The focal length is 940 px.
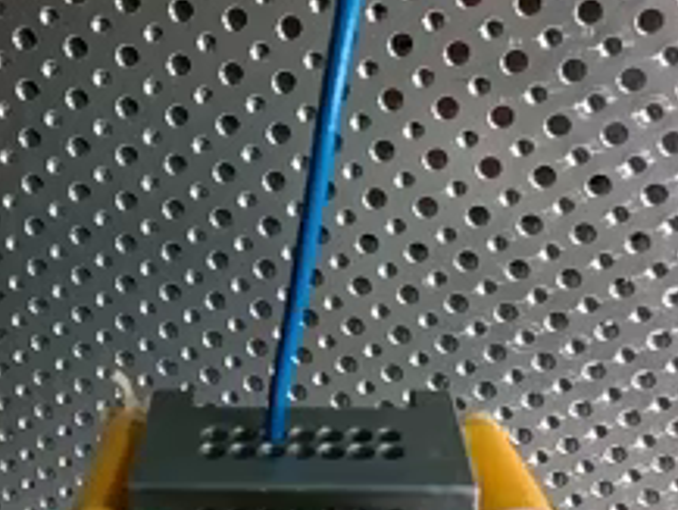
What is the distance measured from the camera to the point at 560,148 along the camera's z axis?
1.150 feet

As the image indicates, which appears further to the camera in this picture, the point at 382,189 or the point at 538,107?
the point at 382,189

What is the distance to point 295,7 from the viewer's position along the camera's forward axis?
33.8 cm

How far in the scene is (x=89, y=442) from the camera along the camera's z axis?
1.476 ft

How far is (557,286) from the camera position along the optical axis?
1.238 ft

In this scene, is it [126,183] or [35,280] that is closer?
[126,183]

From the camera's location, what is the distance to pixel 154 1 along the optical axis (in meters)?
0.344

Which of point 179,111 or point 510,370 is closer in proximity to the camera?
point 179,111

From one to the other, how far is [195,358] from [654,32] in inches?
8.94

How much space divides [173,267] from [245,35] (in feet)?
0.344

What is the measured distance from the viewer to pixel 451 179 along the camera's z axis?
1.186 ft

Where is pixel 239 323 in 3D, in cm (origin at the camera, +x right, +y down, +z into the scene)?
(-4.4, 3.0, 40.8)

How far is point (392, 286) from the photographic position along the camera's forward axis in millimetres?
387

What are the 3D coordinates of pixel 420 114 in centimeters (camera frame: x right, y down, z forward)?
(3.0, -5.1, 35.1)

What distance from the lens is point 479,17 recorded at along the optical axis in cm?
33.2

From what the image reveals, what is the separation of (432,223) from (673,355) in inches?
4.39

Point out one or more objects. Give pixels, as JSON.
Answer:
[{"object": "connector", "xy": [304, 461]}, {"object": "blue cable", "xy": [323, 173]}]

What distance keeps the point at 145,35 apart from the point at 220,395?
16.5 cm
